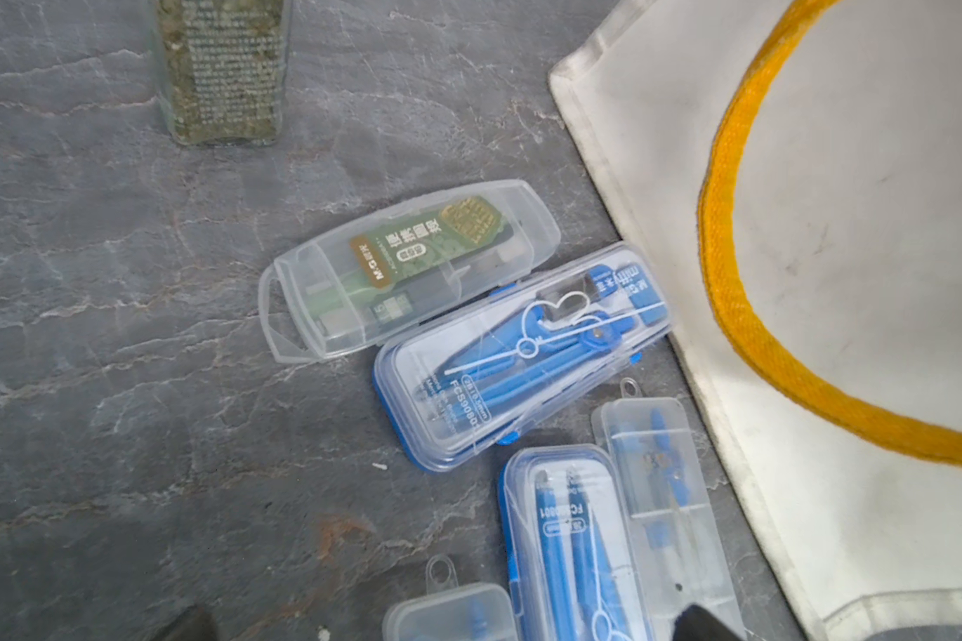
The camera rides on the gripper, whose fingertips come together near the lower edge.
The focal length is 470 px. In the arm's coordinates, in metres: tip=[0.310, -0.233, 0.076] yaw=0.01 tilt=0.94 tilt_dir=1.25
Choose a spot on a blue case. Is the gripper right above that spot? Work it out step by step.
Blue case: pixel (501, 361)
Where the gripper would land: (361, 600)
Error right in the image ≈ 0.048 m
Error up in the image ≈ 0.080 m
Image right, in the arm's axes = (cos(yaw), sin(yaw)) = (cos(0.01), sin(0.01)) = (1.000, 0.010)
Image up, in the arm's axes = (-sin(yaw), cos(yaw)) = (-0.010, 1.000)
Move = error right × image right + error up × image up = 0.048 × (1.000, 0.010) + 0.080 × (-0.010, 1.000) = (0.047, 0.080) m
New position = tip + move = (0.310, -0.233) + (0.047, 0.080) = (0.357, -0.153) m
Length of the move = √(0.047² + 0.080²) = 0.093 m
Lined up (within 0.02 m)? 0.093 ≥ 0.02, so no
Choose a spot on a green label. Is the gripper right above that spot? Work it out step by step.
Green label: pixel (417, 241)
Where the gripper would land: (361, 600)
Error right in the image ≈ 0.009 m
Error up in the image ≈ 0.122 m
Image right, in the arm's axes = (cos(yaw), sin(yaw)) = (cos(0.01), sin(0.01)) = (1.000, 0.010)
Image up, in the arm's axes = (-sin(yaw), cos(yaw)) = (-0.010, 1.000)
Move = error right × image right + error up × image up = 0.009 × (1.000, 0.010) + 0.122 × (-0.010, 1.000) = (0.008, 0.122) m
New position = tip + move = (0.310, -0.233) + (0.008, 0.122) = (0.318, -0.111) m
Length of the move = √(0.008² + 0.122²) = 0.122 m
Lined up (within 0.02 m)? 0.122 ≥ 0.02, so no
